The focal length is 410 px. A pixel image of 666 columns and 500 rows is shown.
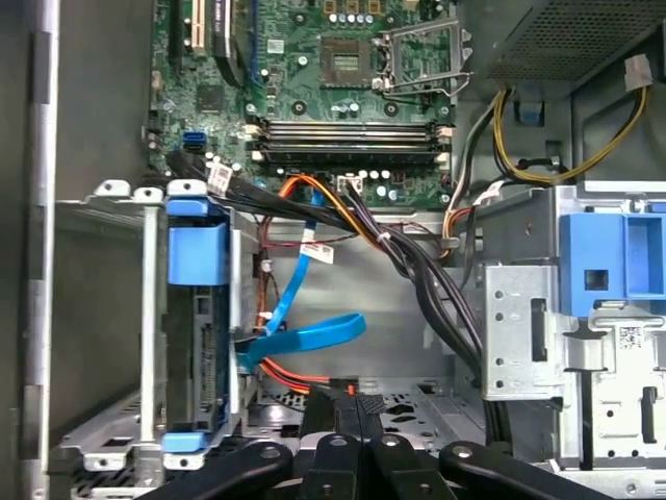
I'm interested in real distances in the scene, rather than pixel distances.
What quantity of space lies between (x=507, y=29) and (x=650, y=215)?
14.6 centimetres

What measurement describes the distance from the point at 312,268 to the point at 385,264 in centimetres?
6.1

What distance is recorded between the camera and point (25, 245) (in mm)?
172

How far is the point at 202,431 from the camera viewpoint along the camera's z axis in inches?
7.31

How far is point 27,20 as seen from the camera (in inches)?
6.86

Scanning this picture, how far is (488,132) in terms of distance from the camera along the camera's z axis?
0.339 metres

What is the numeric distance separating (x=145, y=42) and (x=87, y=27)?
0.346ft

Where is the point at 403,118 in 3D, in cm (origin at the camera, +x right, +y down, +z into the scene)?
(5.9, -11.1, 33.5)

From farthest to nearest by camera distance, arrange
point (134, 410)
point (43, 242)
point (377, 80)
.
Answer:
1. point (377, 80)
2. point (134, 410)
3. point (43, 242)

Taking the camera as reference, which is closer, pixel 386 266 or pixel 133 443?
pixel 133 443

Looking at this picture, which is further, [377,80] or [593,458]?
[377,80]

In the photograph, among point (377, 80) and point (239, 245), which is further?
point (377, 80)

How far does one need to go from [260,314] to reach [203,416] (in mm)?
85

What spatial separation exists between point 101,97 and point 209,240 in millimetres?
132

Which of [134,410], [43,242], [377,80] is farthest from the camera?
[377,80]

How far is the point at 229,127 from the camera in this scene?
13.03 inches

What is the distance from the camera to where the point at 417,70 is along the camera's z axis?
1.104ft

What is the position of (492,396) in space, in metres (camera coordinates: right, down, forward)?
(0.073, 0.063, 0.184)

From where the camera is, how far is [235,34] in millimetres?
270

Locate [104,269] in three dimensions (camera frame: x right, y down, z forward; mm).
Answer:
(-147, 9, 266)

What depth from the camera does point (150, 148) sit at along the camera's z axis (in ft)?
1.049

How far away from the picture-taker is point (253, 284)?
243 millimetres

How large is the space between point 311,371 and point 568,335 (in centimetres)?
20.9
